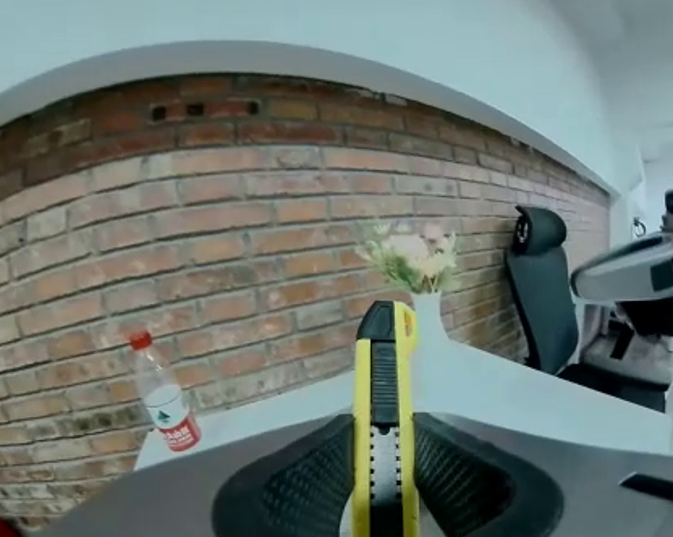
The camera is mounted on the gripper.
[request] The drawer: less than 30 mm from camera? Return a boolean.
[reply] I can't find the drawer in this picture.
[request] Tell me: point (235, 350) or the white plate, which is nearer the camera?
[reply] I don't see any white plate in this image.
